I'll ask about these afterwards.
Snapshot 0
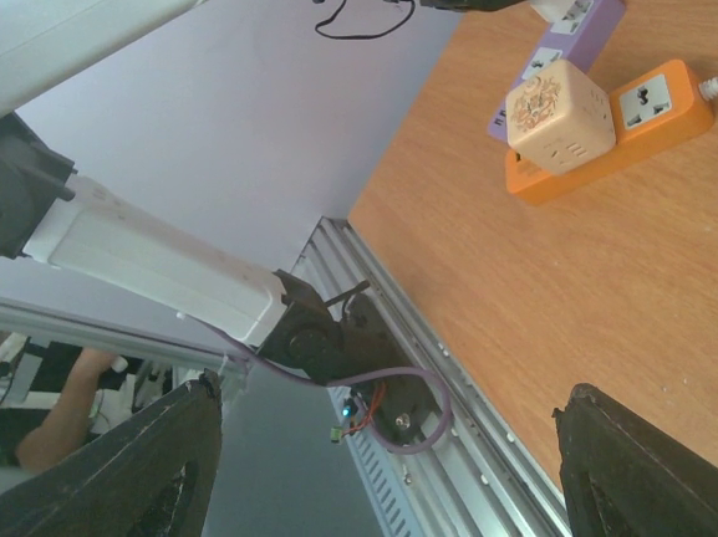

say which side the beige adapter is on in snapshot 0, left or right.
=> right
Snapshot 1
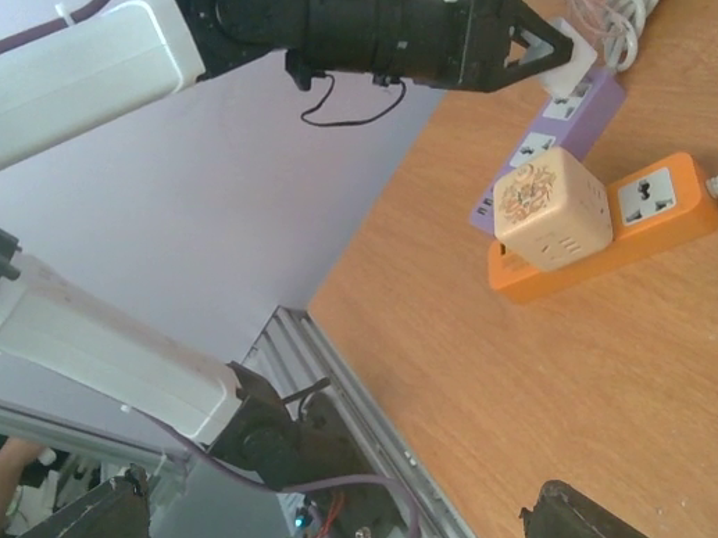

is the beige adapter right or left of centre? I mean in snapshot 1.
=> right
